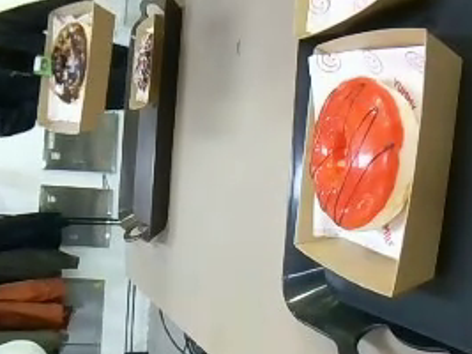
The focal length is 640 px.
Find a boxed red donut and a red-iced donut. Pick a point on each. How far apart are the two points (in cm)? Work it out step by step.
Boxed red donut: pixel (386, 84), depth: about 35.6 cm
Red-iced donut: pixel (366, 133), depth: about 36.7 cm
Difference across the image: about 3.0 cm
Depth difference = 36.7 - 35.6 = 1.1 cm
Distance = sqrt(difference across the image^2 + depth difference^2) = sqrt(3.0^2 + 1.1^2) = 3.2 cm
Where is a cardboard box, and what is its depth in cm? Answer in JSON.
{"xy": [377, 273], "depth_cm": 36.2}
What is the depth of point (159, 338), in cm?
456.5
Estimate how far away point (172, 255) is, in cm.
92.0
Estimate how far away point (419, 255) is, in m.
0.345
